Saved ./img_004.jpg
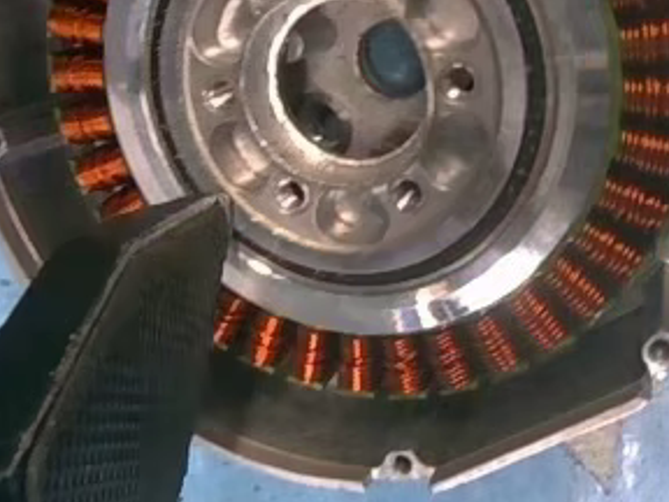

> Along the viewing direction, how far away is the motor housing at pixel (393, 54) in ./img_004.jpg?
Around 10.3 cm
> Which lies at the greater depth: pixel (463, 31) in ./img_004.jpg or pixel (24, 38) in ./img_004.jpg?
Pixel (24, 38) in ./img_004.jpg
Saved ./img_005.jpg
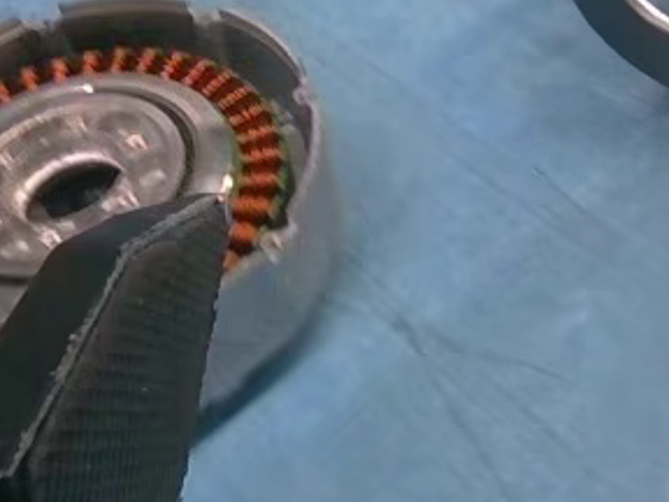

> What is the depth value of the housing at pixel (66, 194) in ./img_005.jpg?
Around 17.1 cm
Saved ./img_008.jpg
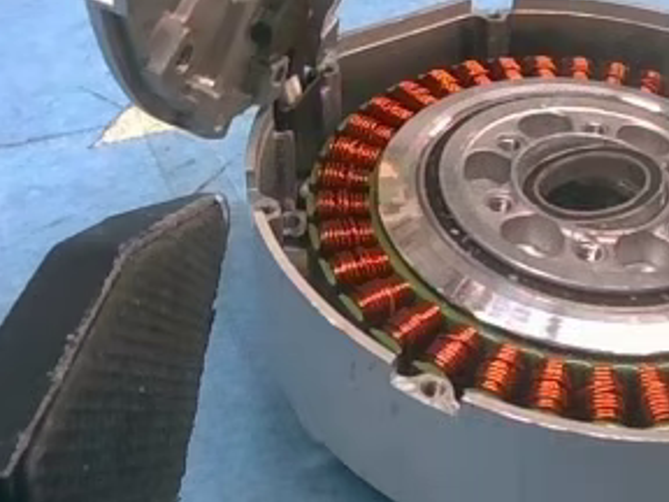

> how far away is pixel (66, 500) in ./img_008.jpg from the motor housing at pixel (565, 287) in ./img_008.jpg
Around 7.0 cm
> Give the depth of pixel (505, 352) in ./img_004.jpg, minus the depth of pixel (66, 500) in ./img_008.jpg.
4.0 cm
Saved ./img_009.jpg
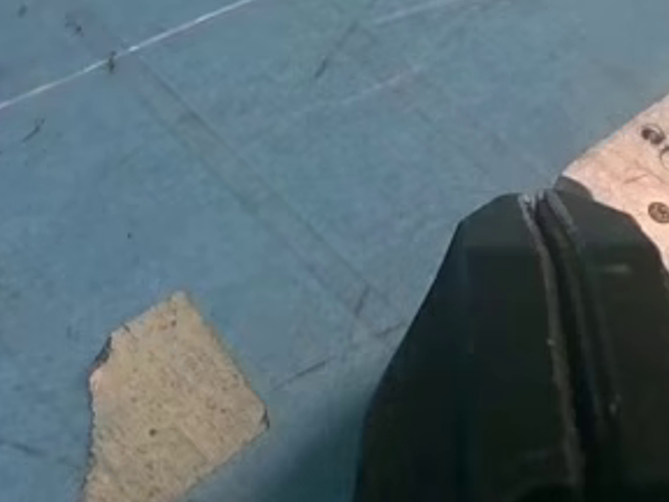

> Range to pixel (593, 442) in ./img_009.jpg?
Around 6.3 cm
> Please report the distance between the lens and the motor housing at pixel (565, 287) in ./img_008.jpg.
Around 11.7 cm
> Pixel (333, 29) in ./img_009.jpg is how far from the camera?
Around 16.7 cm
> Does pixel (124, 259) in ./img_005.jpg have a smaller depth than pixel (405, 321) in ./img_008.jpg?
Yes
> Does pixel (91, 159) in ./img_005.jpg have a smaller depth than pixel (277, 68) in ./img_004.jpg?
No
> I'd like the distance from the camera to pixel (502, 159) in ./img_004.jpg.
Around 9.8 cm
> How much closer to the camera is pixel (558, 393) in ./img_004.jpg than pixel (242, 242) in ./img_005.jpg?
5.5 cm
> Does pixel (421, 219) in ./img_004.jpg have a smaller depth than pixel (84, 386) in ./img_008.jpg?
No
